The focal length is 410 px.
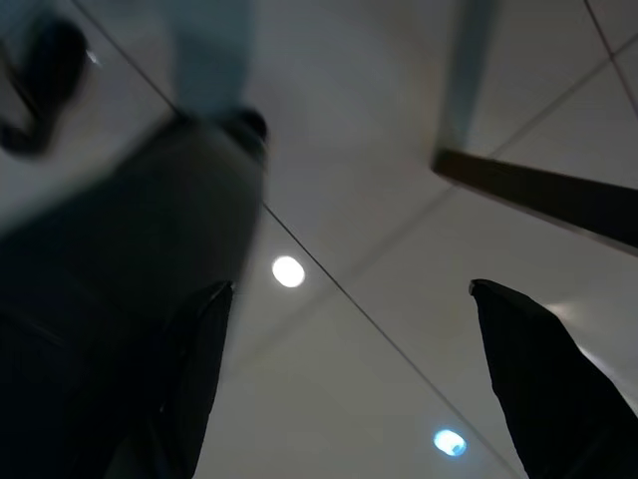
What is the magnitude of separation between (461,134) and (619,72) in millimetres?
240

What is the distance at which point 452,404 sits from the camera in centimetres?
78.9

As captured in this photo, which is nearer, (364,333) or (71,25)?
(71,25)

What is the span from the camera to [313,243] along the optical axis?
0.63m

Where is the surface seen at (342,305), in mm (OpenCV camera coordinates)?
(39, 119, 682)

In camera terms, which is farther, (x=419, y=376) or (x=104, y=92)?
(x=419, y=376)

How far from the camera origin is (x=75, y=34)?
1.631 ft

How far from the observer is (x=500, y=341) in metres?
0.10

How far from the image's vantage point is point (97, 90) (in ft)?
1.72

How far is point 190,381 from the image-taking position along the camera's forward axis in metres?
0.08

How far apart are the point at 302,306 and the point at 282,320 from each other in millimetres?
43

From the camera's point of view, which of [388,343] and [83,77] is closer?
[83,77]

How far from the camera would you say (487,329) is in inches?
4.06

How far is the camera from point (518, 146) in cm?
60.0

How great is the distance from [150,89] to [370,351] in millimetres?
548

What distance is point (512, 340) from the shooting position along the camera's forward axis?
89mm

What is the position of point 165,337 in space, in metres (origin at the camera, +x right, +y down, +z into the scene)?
(-0.029, 0.019, 0.076)

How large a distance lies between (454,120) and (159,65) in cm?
41.2

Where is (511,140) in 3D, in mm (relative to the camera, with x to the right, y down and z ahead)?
(287, -142, 597)

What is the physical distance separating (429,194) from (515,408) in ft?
1.77

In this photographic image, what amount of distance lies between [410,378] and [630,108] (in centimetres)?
56.7
